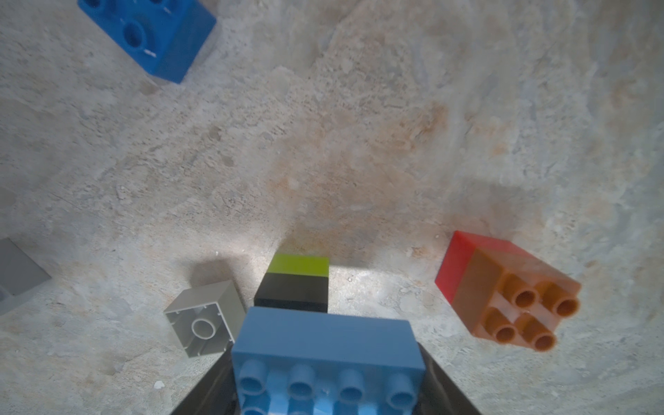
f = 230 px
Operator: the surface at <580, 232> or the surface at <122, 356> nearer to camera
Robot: the surface at <580, 232>
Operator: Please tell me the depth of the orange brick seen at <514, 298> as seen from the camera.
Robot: about 9.0 cm
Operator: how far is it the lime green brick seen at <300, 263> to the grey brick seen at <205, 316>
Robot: about 6.1 cm
